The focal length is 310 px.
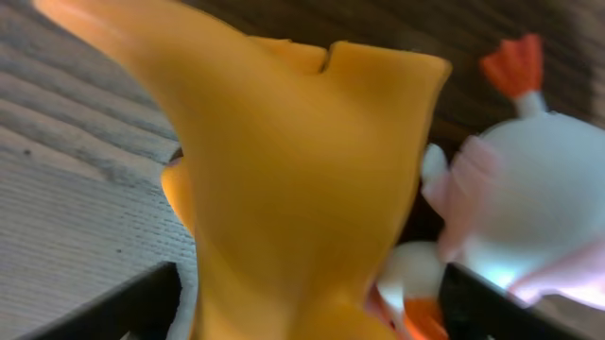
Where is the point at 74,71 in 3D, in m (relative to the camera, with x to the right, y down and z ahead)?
(-0.083, -0.036, 0.109)

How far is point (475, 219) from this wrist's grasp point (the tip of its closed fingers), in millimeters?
56

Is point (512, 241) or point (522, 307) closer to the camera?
point (522, 307)

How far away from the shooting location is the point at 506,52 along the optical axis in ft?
0.332

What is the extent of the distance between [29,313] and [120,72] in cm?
13.6

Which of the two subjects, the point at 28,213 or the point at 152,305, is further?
the point at 28,213

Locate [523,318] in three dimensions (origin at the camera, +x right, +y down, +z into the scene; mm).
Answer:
(43, 29, 60)

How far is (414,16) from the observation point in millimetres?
104

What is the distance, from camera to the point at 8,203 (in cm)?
12.9

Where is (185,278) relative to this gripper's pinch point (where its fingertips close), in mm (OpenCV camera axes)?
(-56, 18, 50)

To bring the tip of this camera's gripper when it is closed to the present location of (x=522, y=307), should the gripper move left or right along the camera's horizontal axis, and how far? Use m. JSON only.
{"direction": "right", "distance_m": 0.047}

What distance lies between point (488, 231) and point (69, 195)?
15.8 cm

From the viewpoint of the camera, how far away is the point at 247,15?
0.339ft

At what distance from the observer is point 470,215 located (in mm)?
93

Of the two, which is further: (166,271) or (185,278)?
(185,278)

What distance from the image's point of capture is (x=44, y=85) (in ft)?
0.364

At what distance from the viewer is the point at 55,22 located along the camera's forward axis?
0.103 meters

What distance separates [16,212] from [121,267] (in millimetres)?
49

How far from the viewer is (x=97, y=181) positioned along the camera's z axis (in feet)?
0.414

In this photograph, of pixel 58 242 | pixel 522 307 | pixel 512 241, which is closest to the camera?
pixel 522 307

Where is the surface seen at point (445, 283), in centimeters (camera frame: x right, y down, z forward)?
(3.9, 3.2, 8.5)

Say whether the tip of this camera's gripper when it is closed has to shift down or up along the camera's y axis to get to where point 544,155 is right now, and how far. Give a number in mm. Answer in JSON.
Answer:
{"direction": "up", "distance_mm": 38}

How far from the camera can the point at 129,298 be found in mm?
68

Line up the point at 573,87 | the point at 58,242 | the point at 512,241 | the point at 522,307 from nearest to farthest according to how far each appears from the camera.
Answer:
the point at 522,307 < the point at 512,241 < the point at 573,87 < the point at 58,242

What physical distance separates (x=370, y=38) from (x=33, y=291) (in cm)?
19.1

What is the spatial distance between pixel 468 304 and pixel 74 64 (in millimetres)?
145

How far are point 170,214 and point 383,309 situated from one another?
0.311 feet
